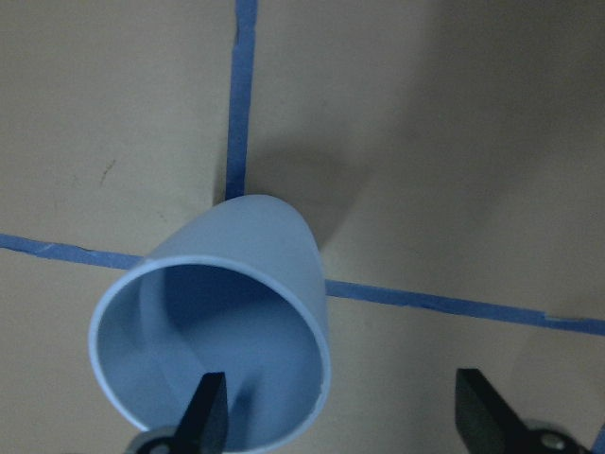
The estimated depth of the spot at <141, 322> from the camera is 17.1cm.
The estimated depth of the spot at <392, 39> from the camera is 20.1cm.
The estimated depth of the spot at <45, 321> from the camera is 27.3cm.
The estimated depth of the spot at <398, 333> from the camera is 25.8cm.
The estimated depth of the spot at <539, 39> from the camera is 19.6cm.
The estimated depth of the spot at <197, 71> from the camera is 21.2cm.
